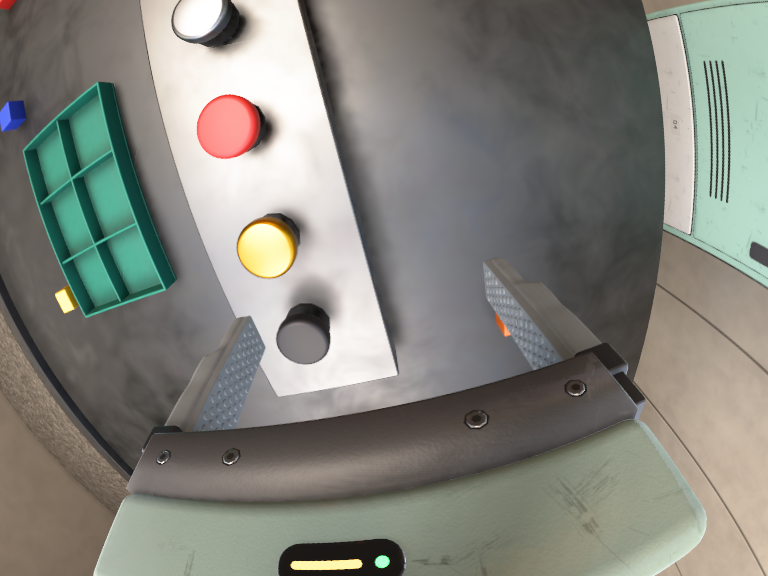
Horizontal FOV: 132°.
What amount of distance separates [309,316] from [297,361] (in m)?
0.041

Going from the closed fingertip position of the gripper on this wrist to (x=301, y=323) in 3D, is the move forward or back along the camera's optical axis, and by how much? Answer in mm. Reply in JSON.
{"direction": "forward", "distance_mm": 92}

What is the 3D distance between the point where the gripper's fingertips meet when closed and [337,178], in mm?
121

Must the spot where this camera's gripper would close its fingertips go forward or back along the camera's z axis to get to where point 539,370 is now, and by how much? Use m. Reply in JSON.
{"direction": "back", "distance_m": 0.090}

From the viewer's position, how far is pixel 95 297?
0.296 metres

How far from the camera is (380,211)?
28.3 cm

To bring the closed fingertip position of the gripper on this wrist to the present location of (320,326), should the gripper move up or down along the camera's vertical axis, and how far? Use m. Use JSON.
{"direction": "down", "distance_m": 0.021}

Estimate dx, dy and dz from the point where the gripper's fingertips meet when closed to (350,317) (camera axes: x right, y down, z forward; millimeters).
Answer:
(-21, 16, 130)

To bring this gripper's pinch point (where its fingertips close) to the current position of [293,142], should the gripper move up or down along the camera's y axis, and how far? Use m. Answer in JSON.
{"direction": "up", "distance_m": 0.113}

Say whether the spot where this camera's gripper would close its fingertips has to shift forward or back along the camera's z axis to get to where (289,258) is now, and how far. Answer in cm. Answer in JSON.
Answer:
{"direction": "forward", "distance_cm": 6.9}

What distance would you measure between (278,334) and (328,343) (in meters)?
0.040

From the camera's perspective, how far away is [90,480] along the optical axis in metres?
2.049

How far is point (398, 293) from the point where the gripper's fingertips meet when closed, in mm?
169

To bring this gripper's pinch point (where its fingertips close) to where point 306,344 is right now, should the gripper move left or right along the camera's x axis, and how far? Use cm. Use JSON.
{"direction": "left", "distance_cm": 5.3}

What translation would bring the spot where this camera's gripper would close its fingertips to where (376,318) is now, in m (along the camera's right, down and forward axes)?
(0.001, 0.017, 0.132)

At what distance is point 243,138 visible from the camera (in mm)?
183

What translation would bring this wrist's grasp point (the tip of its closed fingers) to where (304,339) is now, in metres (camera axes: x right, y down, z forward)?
(-0.054, 0.031, 0.098)

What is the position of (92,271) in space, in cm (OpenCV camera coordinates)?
(-33.9, -1.9, 28.2)

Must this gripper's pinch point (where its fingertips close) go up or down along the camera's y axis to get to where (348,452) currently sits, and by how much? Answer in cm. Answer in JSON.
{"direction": "down", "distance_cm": 2.1}

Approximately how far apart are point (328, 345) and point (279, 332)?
0.040 metres
